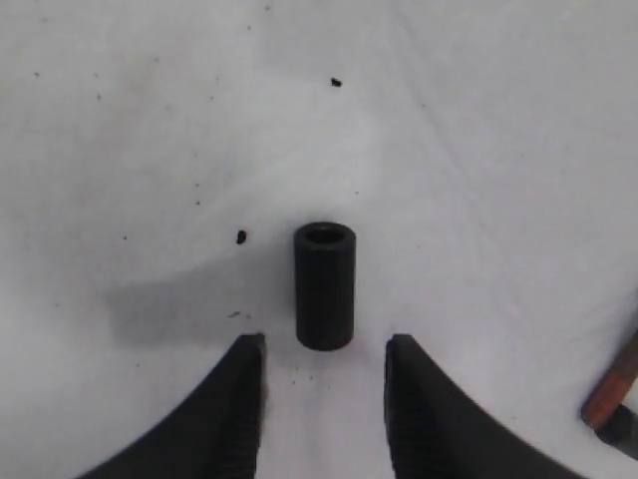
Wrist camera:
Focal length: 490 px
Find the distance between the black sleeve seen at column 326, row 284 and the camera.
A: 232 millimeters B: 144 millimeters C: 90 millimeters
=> B: 144 millimeters
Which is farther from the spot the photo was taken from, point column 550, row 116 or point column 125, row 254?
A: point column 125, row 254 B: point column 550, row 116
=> B: point column 550, row 116
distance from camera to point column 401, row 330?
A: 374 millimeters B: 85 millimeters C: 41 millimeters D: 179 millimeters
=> D: 179 millimeters
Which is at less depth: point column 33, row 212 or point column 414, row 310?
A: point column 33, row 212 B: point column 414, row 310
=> A: point column 33, row 212
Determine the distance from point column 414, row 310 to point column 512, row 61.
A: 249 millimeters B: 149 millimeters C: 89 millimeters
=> C: 89 millimeters
